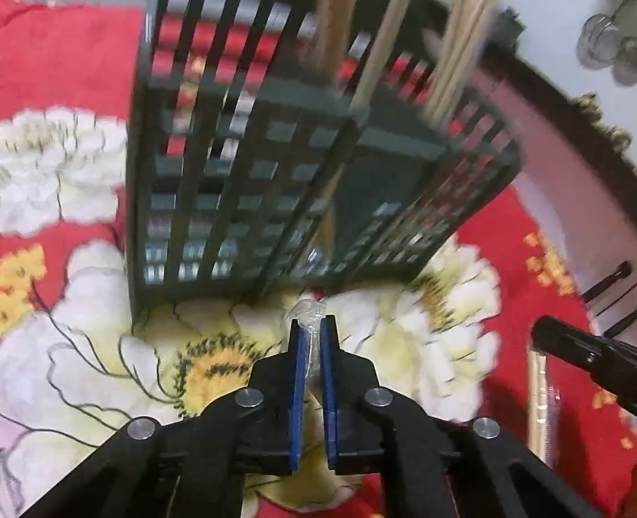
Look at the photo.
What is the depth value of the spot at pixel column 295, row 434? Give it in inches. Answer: Roughly 2.9 inches.
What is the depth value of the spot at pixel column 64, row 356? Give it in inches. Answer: Roughly 4.2 inches.
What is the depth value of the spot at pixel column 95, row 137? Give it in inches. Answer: Roughly 6.8 inches.
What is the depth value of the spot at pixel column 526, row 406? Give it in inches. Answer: Roughly 7.9 inches.
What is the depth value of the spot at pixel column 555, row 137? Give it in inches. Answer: Roughly 15.9 inches.
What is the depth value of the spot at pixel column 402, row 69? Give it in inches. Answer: Roughly 6.6 inches.
